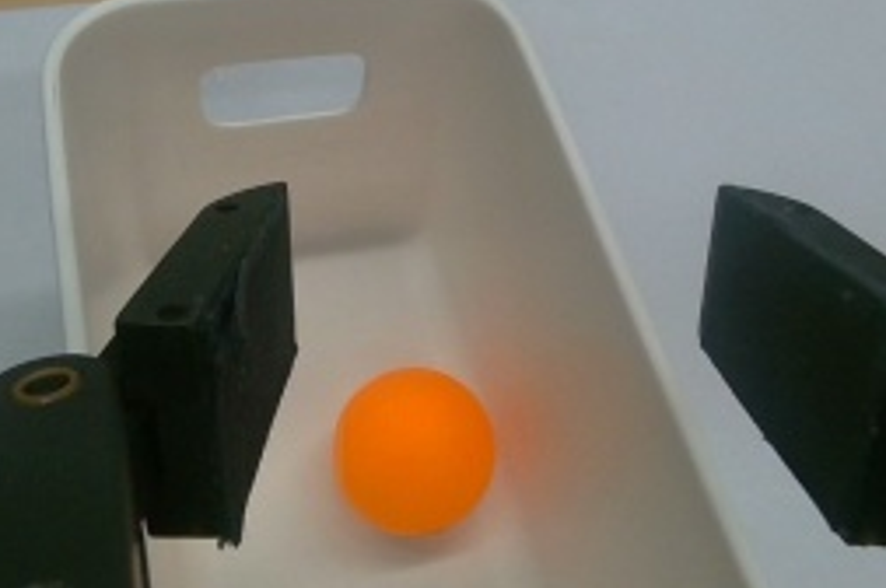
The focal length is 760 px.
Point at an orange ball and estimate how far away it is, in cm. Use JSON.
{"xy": [414, 442], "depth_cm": 19.8}
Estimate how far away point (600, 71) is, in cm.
31.1
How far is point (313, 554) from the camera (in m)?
0.203
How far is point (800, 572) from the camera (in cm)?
21.8
